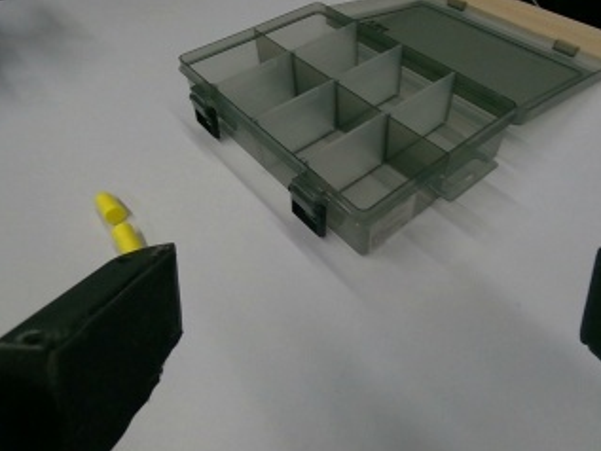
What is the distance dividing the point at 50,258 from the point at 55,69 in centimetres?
22.5

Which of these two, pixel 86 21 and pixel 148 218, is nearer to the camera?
pixel 148 218

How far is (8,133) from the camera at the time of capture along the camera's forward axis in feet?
1.117

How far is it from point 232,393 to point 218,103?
0.180m

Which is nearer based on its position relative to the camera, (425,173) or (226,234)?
(425,173)

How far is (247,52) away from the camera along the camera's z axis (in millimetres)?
328

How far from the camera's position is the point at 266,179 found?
27.8cm

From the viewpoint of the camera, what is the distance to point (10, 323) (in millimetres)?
233

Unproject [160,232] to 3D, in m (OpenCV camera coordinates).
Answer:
(-0.085, 0.004, 0.261)

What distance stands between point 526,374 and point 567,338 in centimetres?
3.0

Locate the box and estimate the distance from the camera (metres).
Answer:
[355, 112], 0.269 metres

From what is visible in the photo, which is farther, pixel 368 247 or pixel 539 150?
pixel 539 150

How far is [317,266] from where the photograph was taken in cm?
23.2

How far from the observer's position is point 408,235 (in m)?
0.237

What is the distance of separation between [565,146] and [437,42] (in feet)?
0.513

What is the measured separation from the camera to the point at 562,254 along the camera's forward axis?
217mm

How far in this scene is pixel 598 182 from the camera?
245 millimetres

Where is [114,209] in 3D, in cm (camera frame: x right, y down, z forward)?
(-11.2, -1.0, 26.1)
